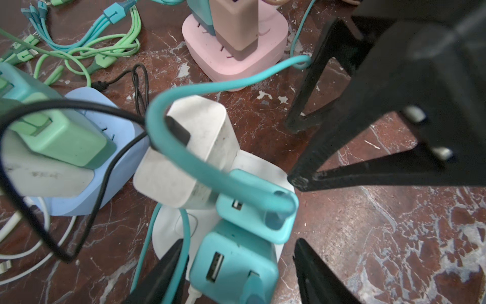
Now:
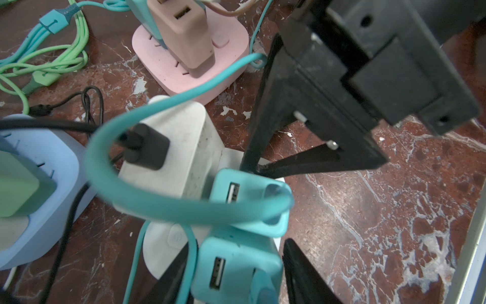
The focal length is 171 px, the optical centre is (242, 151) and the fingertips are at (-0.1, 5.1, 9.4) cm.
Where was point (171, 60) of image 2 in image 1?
[217, 45]
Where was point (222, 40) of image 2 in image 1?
[264, 28]
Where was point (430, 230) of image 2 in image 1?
[471, 220]
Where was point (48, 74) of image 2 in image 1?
[107, 57]
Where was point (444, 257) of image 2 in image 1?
[485, 248]
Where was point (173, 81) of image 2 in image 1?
[218, 64]
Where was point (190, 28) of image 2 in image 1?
[243, 11]
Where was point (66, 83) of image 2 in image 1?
[120, 66]
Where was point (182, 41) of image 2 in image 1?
[234, 22]
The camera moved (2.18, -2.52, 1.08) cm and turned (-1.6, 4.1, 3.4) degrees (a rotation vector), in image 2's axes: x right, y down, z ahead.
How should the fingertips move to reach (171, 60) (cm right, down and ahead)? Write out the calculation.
Same point in image 1: (217, 45)
Lens distortion: small
Corrected for the turn = (217, 45) rotated by (1.6, -4.1, -3.4) degrees = (197, 39)
Disparity in x = 197 - 171 = 26 px
Pixels from centre = 197 - 242 = -45 px
Depth = (focal length × move right - pixels from centre × move ahead) / disparity = (171 × 2.18 - (-45) × 1.08) / 26 = (372.78 - (-48.6)) / 26 = 421.38 / 26 = 16.2 cm
Right of the camera ≈ -6.7 cm
Down from the camera ≈ -8.1 cm
From the fingertips = (right, down, depth) - fingertips = (-6.7, -8.1, 16.2) - (-0.1, 5.1, 9.4) = (-6.6, -13.2, 6.8) cm
Is that point where the fingertips would close? no
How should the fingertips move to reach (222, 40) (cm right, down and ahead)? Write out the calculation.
Same point in image 1: (264, 28)
Lens distortion: small
Corrected for the turn = (264, 28) rotated by (1.6, -4.1, -3.4) degrees = (244, 21)
Disparity in x = 244 - 222 = 22 px
Pixels from centre = 244 - 242 = 2 px
Depth = (focal length × move right - pixels from centre × move ahead) / disparity = (171 × 2.18 - 2 × 1.08) / 22 = (372.78 - 2.16) / 22 = 370.62 / 22 = 16.8 cm
Right of the camera ≈ -2.0 cm
Down from the camera ≈ -10.1 cm
From the fingertips = (right, down, depth) - fingertips = (-2.0, -10.1, 16.8) - (-0.1, 5.1, 9.4) = (-1.9, -15.2, 7.4) cm
Is that point where the fingertips would close? no
